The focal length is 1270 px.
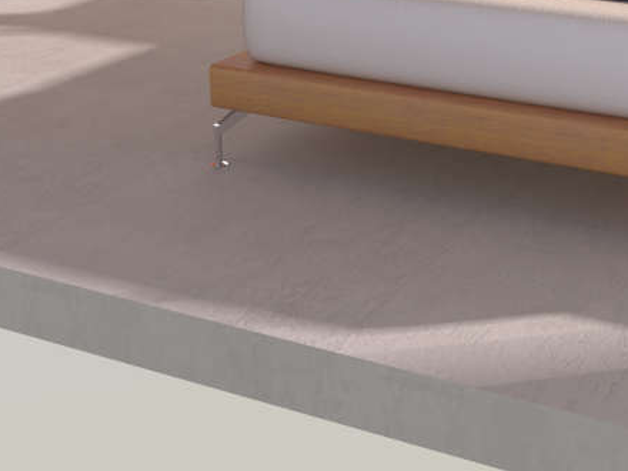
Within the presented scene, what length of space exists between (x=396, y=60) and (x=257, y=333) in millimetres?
980

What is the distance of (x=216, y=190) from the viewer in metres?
3.60

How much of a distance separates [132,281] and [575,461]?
3.79 ft

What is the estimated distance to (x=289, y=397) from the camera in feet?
9.25

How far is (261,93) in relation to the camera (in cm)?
362

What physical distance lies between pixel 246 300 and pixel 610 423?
922 mm

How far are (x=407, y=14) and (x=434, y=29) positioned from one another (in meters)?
0.09

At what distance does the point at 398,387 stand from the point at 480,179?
1.15 m

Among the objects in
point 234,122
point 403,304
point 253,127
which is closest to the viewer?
point 403,304

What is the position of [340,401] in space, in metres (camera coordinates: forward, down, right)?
(2.75, 0.36, 0.06)

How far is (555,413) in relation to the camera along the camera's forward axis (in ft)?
8.14

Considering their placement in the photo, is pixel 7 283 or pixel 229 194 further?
pixel 229 194

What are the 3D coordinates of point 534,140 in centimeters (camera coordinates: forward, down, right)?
(324, -24, 57)

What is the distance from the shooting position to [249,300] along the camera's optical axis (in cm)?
295

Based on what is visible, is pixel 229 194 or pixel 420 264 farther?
pixel 229 194

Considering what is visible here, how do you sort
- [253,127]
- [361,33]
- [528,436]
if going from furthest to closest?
1. [253,127]
2. [361,33]
3. [528,436]

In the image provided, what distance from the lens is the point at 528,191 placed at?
11.7 ft

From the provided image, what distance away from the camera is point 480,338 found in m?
2.75

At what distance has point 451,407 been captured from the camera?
2.61 m

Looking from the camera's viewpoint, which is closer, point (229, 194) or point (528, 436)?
point (528, 436)

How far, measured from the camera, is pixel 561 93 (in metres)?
3.20

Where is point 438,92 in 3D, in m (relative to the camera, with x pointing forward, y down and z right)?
(3.40, -0.39, 0.34)

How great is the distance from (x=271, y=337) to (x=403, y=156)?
3.98 feet
